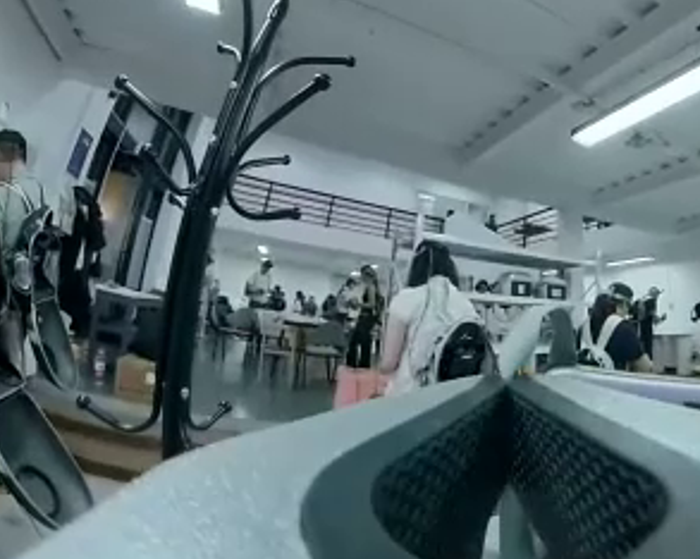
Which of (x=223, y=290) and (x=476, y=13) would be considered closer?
(x=476, y=13)

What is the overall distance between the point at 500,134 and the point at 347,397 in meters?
2.340

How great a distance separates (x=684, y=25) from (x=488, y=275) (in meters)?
2.673

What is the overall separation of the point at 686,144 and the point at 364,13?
299.1 centimetres

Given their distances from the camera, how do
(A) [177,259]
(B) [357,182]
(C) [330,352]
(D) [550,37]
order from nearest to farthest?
(A) [177,259]
(D) [550,37]
(C) [330,352]
(B) [357,182]

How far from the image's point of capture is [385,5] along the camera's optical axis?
1.752m

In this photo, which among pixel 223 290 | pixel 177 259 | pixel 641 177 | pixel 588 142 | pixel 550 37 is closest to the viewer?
pixel 177 259

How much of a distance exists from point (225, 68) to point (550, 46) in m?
2.535

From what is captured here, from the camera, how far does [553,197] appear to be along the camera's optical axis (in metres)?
3.385

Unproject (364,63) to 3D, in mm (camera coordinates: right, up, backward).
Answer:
(7, 1509, -2350)

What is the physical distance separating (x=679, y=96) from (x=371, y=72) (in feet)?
6.980

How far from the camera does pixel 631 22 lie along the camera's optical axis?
4.006 ft

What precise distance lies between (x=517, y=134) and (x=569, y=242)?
1648 millimetres

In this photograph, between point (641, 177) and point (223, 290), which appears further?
point (223, 290)

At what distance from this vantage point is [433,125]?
299.1 cm

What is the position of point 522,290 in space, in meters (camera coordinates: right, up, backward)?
(1.529, -0.145, -3.073)

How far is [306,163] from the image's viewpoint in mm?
6741

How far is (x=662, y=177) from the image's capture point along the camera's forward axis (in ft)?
8.441

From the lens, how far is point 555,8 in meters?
1.360

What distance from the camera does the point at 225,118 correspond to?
1.816 feet

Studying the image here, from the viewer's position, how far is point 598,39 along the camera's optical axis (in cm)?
144.2

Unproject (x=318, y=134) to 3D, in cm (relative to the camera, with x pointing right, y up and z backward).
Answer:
(-34.6, 131.7, -334.6)

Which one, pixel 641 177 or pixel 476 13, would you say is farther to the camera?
pixel 641 177
